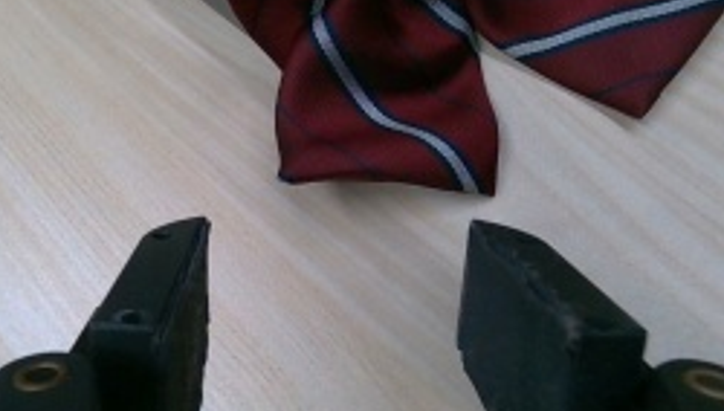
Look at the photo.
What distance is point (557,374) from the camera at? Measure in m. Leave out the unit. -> 0.075
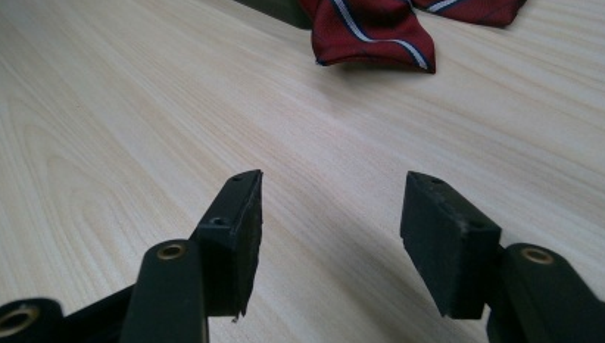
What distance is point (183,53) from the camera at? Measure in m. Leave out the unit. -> 0.211
